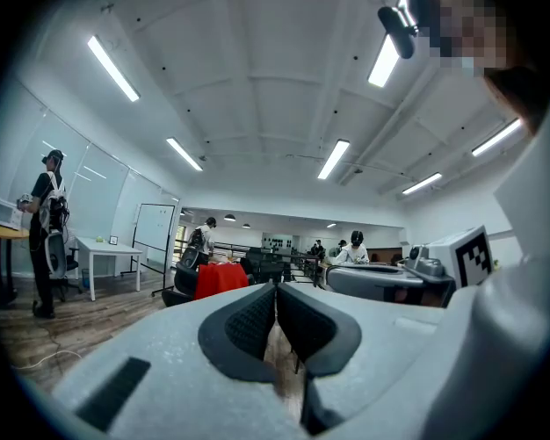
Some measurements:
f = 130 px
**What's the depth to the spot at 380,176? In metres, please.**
3.6 m

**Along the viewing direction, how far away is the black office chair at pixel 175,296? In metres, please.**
0.5 m

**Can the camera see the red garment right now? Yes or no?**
yes

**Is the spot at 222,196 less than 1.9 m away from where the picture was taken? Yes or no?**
no

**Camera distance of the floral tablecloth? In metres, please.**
floral tablecloth not found

